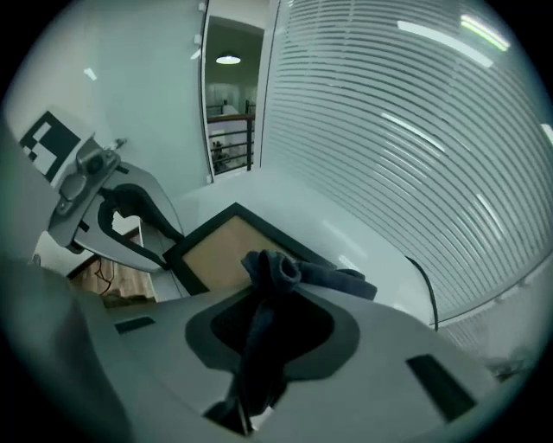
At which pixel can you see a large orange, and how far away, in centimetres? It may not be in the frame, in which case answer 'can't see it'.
can't see it

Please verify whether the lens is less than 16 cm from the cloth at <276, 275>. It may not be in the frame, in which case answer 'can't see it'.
Yes.

